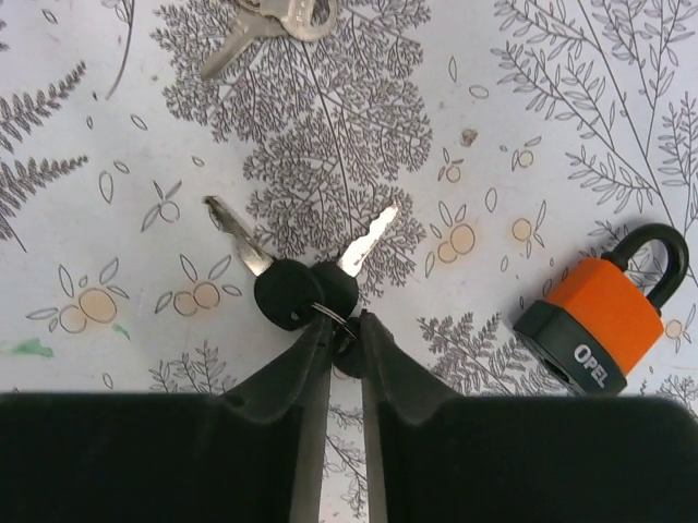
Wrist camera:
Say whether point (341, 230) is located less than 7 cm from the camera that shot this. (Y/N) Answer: N.
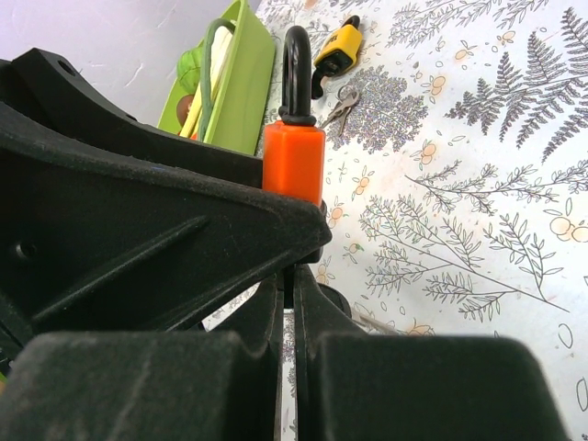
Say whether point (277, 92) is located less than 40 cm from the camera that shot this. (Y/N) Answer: N.
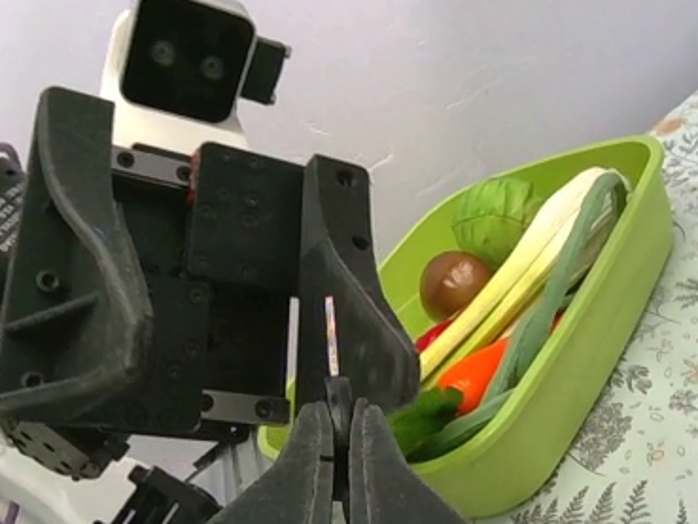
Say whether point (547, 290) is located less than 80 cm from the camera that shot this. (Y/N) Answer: Y.
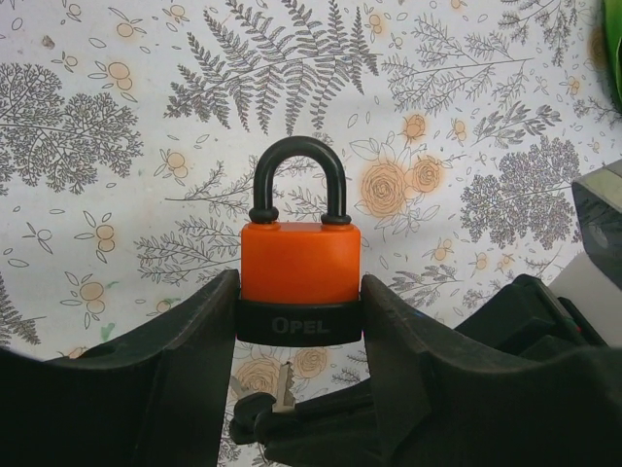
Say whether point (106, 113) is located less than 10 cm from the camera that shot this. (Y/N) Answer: N.
